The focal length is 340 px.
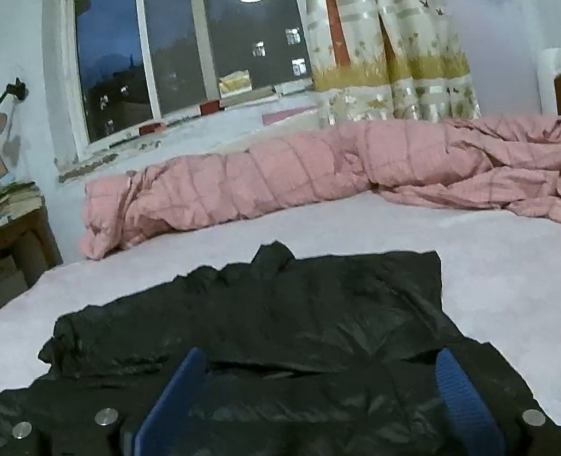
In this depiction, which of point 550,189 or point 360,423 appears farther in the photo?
point 550,189

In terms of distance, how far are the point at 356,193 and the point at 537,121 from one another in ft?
1.837

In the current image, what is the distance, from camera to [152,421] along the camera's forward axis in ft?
0.223

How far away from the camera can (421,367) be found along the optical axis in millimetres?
217

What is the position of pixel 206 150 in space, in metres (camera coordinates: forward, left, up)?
(1.273, 0.293, 0.305)

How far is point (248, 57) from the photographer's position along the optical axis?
4.336 feet

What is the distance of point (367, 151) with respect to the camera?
0.879m

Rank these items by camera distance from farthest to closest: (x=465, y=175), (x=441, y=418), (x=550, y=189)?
(x=465, y=175), (x=550, y=189), (x=441, y=418)

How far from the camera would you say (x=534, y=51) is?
1.009 metres

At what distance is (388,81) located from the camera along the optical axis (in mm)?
1016

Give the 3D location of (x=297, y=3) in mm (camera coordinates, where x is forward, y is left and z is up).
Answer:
(1235, -42, 988)

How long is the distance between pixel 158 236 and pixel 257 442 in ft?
3.049

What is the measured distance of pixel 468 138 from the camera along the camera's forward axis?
2.300ft

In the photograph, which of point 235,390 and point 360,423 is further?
point 235,390

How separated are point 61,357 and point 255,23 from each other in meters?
1.414

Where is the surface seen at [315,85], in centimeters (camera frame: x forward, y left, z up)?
(112.0, -11.5, 50.9)

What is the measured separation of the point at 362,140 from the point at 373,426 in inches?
32.47

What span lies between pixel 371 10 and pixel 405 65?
0.228 meters

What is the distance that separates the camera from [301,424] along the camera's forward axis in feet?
0.630

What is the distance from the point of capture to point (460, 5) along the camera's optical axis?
3.317ft

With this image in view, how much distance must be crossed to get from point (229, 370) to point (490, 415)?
0.257 meters

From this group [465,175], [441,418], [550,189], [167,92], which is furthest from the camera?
[167,92]

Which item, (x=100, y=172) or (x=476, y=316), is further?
(x=100, y=172)
